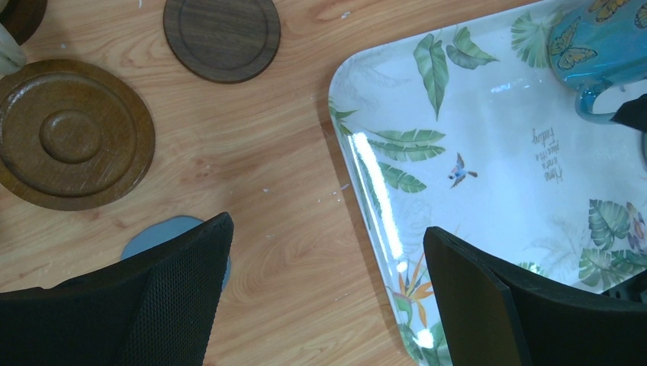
Suppose a robot must pull the blue butterfly mug at pixel [598, 36], not push it, so it ends up further off-centre in the image. Which side of the blue butterfly mug at pixel [598, 36] should the gripper hold, right or left?
=> Right
In standard image coordinates, is the x value of the blue butterfly mug at pixel [598, 36] greater than half the image width?
=> Yes
